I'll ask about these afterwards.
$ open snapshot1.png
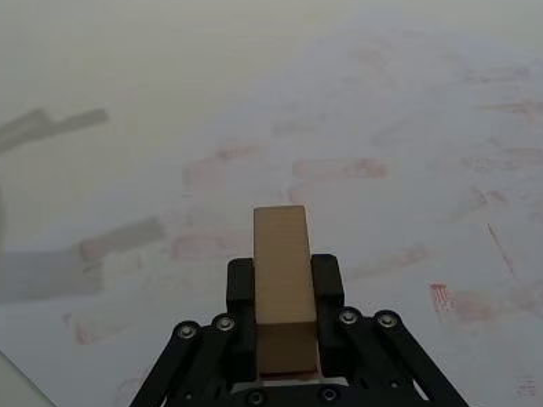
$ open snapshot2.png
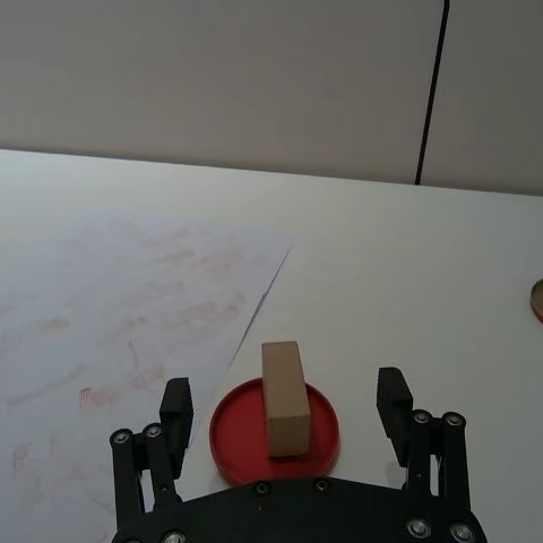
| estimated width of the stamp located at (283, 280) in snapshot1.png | 1.8 cm. |
